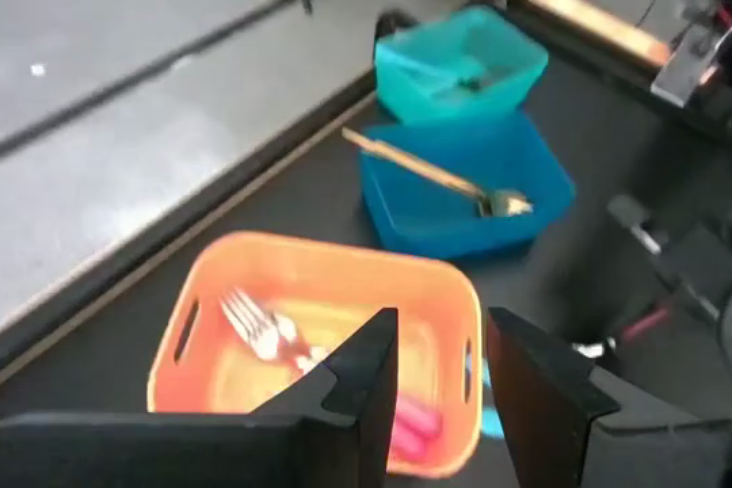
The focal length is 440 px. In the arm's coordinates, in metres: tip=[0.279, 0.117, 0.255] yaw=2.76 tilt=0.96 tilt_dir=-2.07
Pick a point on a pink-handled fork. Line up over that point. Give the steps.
Pink-handled fork: at (273, 327)
Going straight down, the gripper lands at: (359, 473)
Gap right in the image ≈ -0.076 m
Gap up in the image ≈ 0.101 m
Image right, in the arm's axes = (cos(yaw), sin(yaw)) = (cos(2.76), sin(2.76)) = (-0.928, 0.372)
Image up, in the arm's axes = (-sin(yaw), cos(yaw)) = (-0.372, -0.928)
Move = gap right * image right + gap up * image up = -0.076 * (-0.928, 0.372) + 0.101 * (-0.372, -0.928) = (0.033, -0.122) m
Goal = tip + move = (0.279, 0.117) + (0.033, -0.122) = (0.312, -0.005) m
Distance to move = sqrt(0.033^2 + (-0.122)^2) = 0.126 m
Lined up before the move (within 0.02 m)? 0.126 >= 0.02, so no
